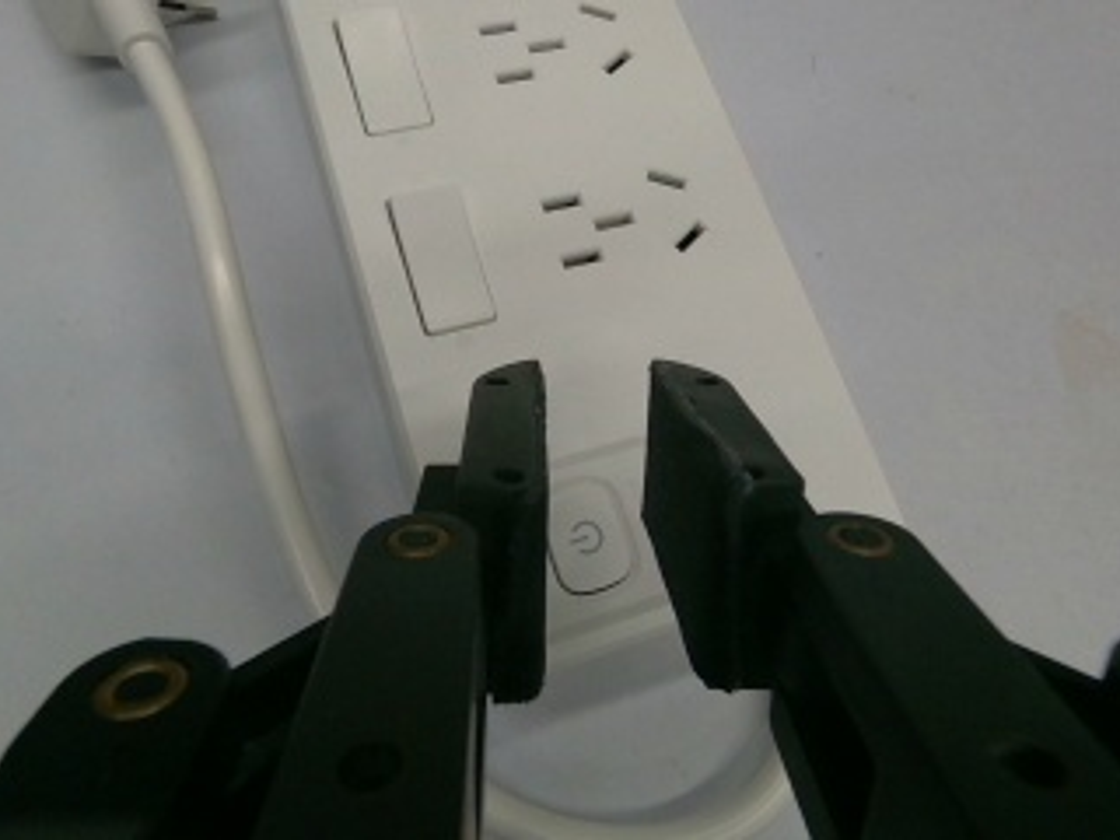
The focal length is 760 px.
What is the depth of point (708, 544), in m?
0.086
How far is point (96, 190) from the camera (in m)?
0.163
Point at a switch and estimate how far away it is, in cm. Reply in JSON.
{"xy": [432, 218], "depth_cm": 14.3}
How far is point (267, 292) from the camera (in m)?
0.162
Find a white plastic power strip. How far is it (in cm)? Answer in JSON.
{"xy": [561, 225], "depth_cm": 14.8}
